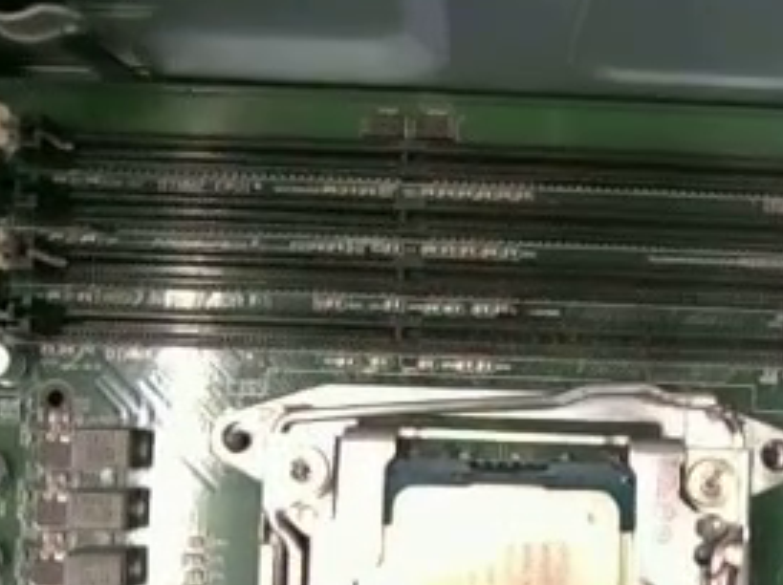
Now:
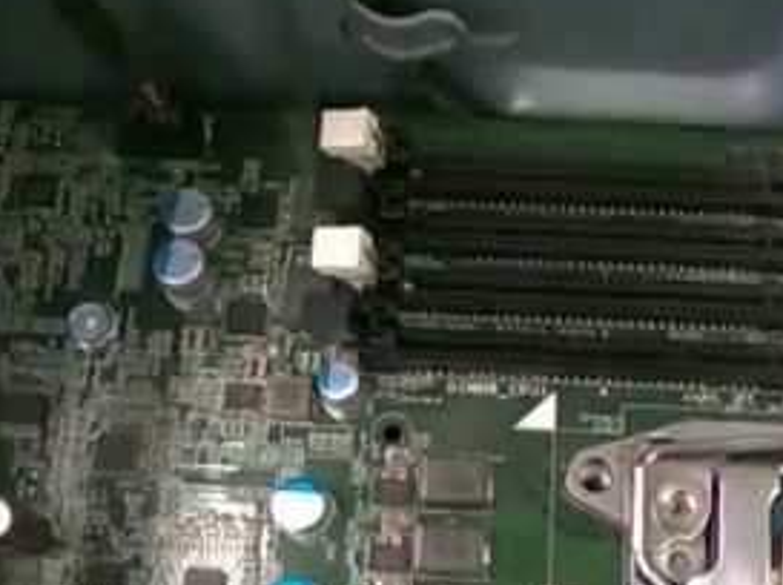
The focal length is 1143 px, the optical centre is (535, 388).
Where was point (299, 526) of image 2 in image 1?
out of view
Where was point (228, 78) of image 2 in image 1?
out of view
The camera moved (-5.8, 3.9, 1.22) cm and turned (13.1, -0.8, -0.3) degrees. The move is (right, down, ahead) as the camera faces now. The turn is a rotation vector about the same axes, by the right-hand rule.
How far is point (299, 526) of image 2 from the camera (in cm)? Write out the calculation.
Same point in image 1: out of view, so can't triangulate
Estimated depth ~ 16.6 cm
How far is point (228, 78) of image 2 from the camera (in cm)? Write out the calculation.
Same point in image 1: out of view, so can't triangulate
Estimated depth ~ 18.8 cm
